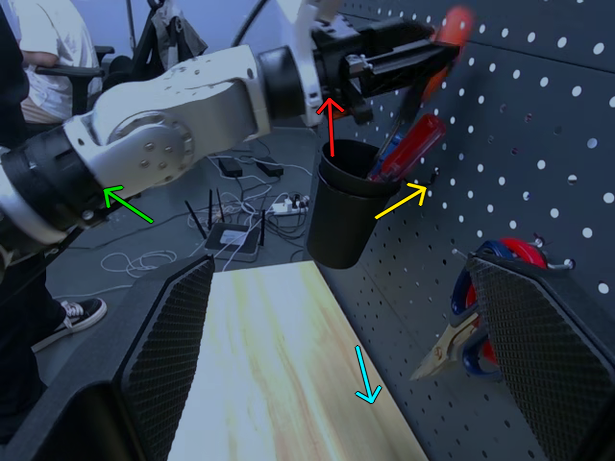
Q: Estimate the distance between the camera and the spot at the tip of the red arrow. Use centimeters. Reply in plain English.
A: That's 26.4 cm.
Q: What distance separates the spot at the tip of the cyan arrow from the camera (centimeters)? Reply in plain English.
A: Close to 45.0 cm.
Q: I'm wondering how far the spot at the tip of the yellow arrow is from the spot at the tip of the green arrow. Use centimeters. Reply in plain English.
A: About 27.2 cm, straight-line.
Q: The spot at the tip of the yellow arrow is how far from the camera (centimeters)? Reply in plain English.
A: Maybe 36.4 cm.
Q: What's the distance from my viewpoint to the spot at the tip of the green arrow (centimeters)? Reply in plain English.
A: Depth: 23.9 cm.
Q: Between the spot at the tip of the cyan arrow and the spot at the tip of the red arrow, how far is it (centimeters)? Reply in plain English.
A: It comes to 35.6 cm.
